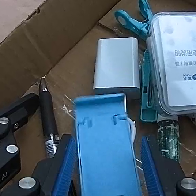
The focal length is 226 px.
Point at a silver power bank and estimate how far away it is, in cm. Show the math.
Pixel: (117, 66)
Endpoints: (94, 70), (139, 68)
Span in the image = √((139 − 94)² + (70 − 68)²) = 45 px
Physical span ≈ 3.4 cm
Depth = focal length × physical span ÷ span in the image = 226 × 3.4 ÷ 45 = 17.1 cm
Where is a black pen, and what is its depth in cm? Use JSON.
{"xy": [46, 110], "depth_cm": 17.6}
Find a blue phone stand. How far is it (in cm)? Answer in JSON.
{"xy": [106, 157], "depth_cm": 13.7}
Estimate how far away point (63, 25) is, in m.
0.20
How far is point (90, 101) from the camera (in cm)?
16.1
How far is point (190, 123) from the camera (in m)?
0.17
